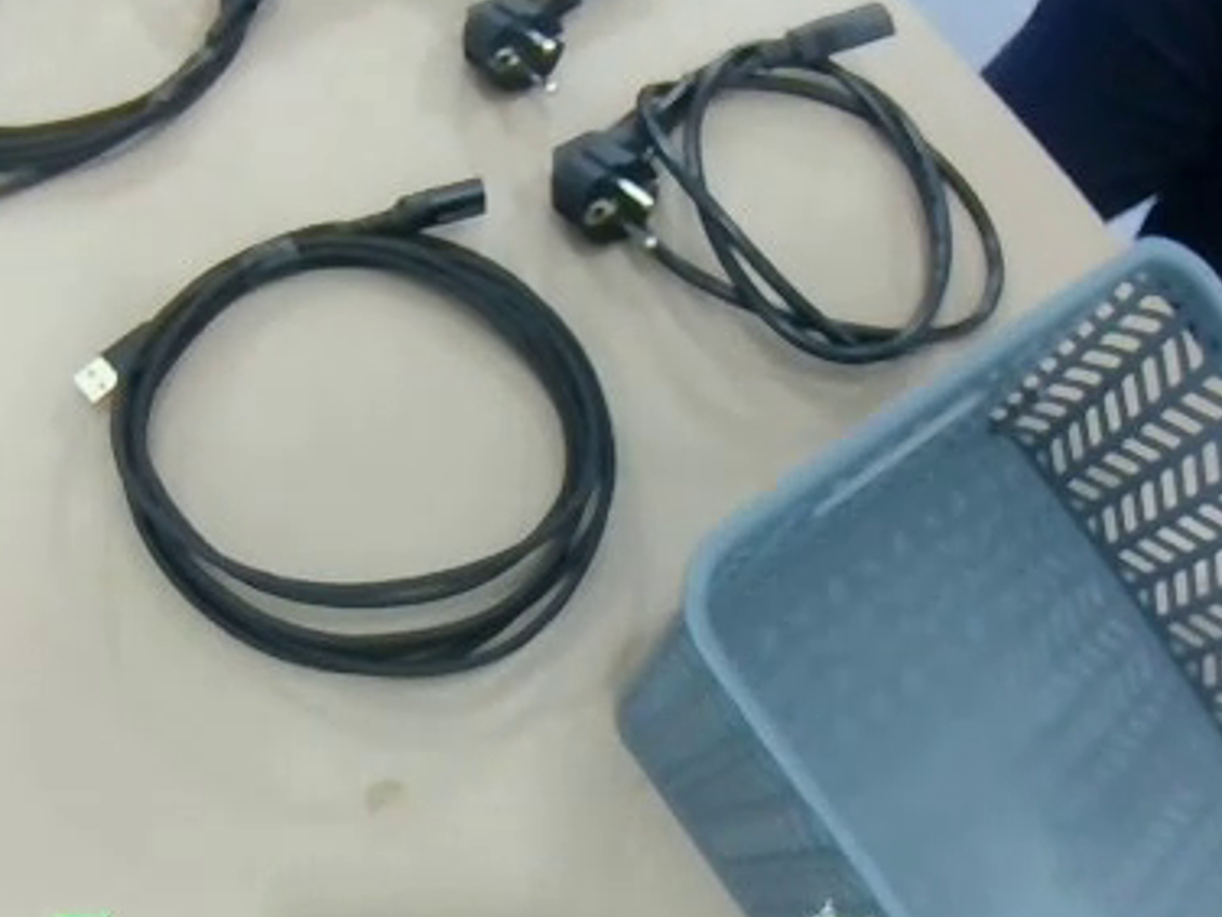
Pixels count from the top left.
Q1. What depth does the camera see the plug @ [602, 170] at (millimeters)? Format: JSON
A1. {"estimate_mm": 403}

Q2. What distance is the basket @ [1064, 684] from the camera at (millimeters)? Format: JSON
A2. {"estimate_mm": 415}

Q3. Find the true width of the plug @ [602, 170]. Measure in millimeters. Format: JSON
A3. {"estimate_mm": 37}

